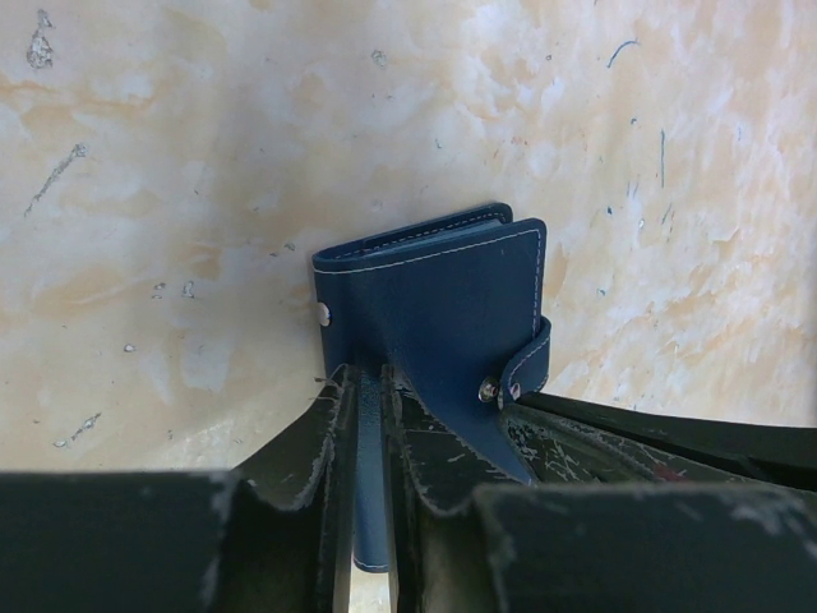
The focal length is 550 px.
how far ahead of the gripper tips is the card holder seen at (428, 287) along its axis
approx. 2.3 cm

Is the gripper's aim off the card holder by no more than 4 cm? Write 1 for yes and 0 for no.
1

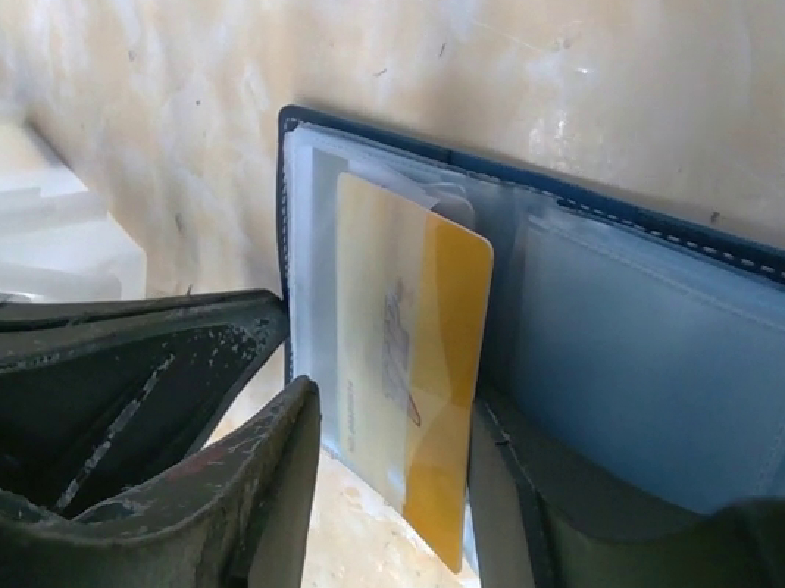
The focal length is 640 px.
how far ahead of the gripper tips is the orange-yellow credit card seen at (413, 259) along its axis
approx. 1.5 cm

